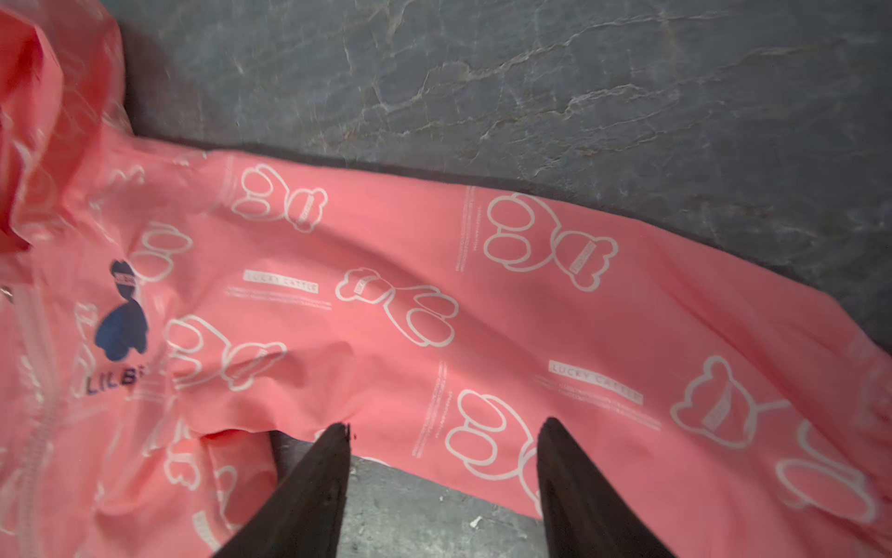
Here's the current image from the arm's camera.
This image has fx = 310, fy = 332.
Horizontal alignment with the jacket seen at x=482, y=315 requires moving which way, left or right? Answer in a sentence.
Answer:
In the photo, the jacket seen at x=482, y=315 is found to the right of the gripper.
How much approach distance remains between the fingertips and the jacket seen at x=482, y=315? Answer in meters. Answer in a sentence.
Answer:
Counting only the direction the gripper points, the jacket seen at x=482, y=315 is ahead of the jaw tips by 0.082 meters.
